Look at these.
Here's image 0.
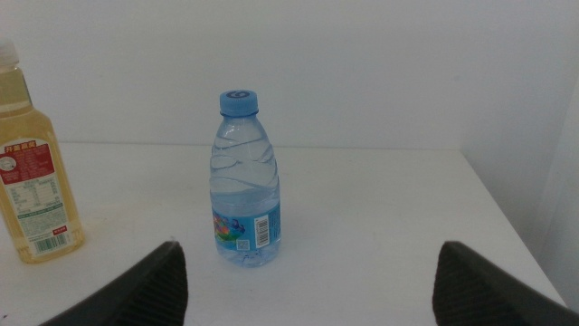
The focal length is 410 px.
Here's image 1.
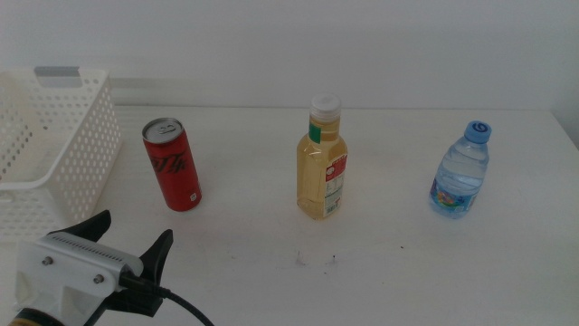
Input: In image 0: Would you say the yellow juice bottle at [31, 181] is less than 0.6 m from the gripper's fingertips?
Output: yes
